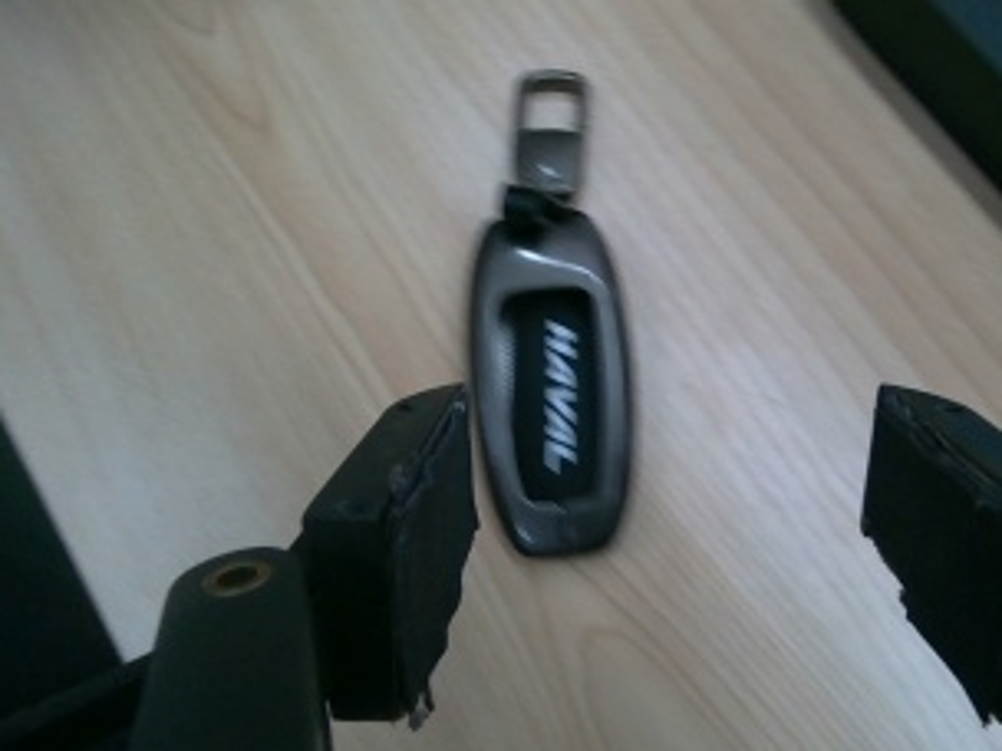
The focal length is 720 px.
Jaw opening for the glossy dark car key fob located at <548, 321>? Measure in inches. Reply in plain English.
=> The real-world width of the glossy dark car key fob located at <548, 321> is close to 1.5 inches.
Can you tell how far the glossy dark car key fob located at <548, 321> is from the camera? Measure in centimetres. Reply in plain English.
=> The distance from the camera to the glossy dark car key fob located at <548, 321> is 18.6 centimetres.
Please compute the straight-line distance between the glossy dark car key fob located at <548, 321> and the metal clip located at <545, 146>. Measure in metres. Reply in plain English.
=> The direct distance between the glossy dark car key fob located at <548, 321> and the metal clip located at <545, 146> works out to 0.057 metres.
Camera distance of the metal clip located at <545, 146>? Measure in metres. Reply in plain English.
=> From where the picture was taken, the metal clip located at <545, 146> is about 0.207 metres away.
